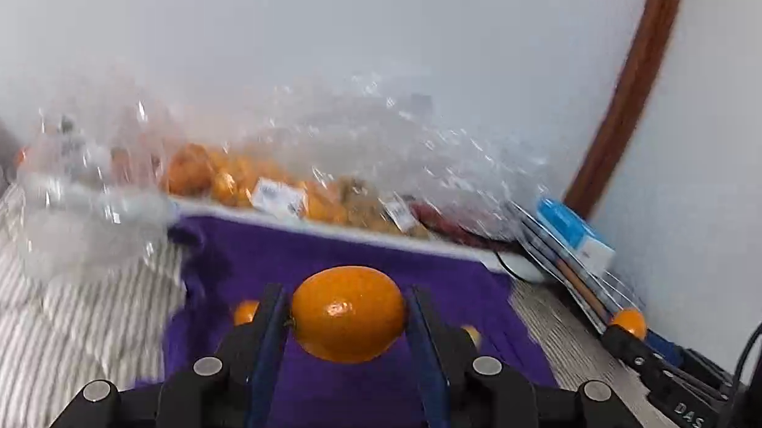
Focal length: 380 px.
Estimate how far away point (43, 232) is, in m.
0.207
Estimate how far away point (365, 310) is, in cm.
10.6
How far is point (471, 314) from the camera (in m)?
0.390
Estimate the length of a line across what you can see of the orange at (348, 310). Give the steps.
Real size ≈ 3.0 cm
Endpoints: (348, 266), (348, 363)
Apparent size = 363 − 266 = 97 px
